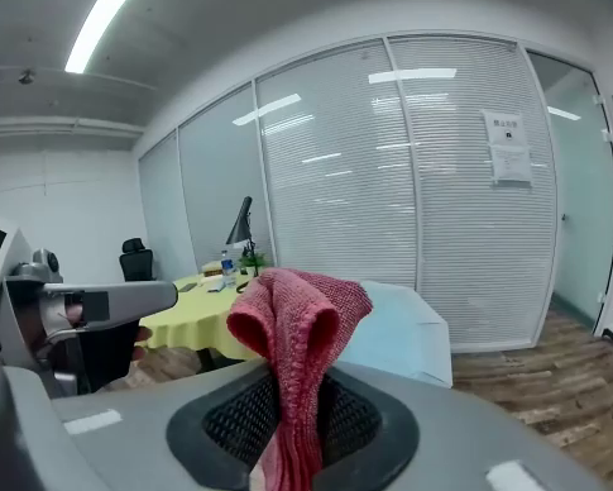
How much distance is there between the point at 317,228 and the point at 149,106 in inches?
127.19

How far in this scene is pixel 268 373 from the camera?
7.9 cm

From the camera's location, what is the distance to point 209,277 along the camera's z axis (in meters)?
1.364

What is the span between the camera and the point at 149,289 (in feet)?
0.379

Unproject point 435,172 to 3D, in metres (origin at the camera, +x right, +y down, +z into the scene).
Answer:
(0.894, -0.513, 1.162)

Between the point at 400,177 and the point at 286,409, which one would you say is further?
the point at 400,177

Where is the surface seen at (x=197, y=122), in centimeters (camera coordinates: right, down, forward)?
(-119.3, -140.3, 176.9)

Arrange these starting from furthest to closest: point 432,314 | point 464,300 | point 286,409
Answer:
point 464,300
point 432,314
point 286,409

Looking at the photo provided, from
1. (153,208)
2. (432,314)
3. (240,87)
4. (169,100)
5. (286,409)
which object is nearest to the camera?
(286,409)

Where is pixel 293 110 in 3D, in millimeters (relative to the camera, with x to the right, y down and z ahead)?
(-94, -1110, 1405)

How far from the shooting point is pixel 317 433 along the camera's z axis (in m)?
0.076

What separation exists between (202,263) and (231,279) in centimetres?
120.4

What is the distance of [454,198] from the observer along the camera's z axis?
1.147 m

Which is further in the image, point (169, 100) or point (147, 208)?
point (147, 208)

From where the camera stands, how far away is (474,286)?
1.170 meters

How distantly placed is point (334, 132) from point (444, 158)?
811mm

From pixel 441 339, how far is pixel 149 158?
149.85 inches

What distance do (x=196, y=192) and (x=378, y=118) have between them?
1.914 metres

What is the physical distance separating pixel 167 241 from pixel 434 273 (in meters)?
3.115

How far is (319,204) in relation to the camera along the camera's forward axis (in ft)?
4.896

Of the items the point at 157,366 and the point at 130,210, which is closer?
the point at 157,366

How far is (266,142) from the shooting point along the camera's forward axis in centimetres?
154.7

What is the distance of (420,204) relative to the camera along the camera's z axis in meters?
1.235
